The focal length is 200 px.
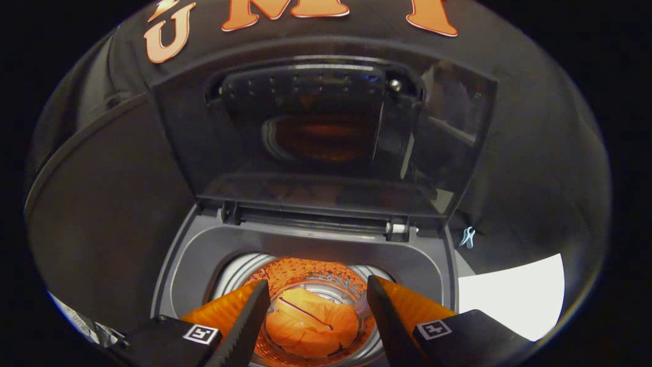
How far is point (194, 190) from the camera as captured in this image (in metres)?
0.265

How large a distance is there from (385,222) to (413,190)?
0.065 m

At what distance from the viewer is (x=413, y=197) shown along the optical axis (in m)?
0.231

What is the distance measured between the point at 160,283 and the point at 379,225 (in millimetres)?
327

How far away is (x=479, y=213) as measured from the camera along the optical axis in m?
0.762

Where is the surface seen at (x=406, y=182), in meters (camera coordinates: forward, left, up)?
(0.219, -0.091, 0.003)

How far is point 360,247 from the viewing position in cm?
25.2

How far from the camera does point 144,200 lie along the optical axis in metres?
0.206

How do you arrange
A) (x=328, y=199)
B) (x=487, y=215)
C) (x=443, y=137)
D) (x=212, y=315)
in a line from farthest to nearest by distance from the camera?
(x=487, y=215) > (x=328, y=199) > (x=443, y=137) > (x=212, y=315)

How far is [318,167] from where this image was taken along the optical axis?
0.717 feet

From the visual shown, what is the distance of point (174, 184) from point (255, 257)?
0.196 metres

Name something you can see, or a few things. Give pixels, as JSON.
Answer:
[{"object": "washing machine", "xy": [312, 254]}, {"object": "orange garment", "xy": [312, 329]}, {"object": "lid", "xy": [324, 133]}, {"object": "drum", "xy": [312, 279]}]

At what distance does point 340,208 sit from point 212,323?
20.6 centimetres

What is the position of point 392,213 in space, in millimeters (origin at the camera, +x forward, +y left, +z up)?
(249, -86, -42)

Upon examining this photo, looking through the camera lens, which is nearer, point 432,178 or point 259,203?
point 432,178

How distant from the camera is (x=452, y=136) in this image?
0.175 metres

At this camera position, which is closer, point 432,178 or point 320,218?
point 432,178

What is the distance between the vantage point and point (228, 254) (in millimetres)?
288
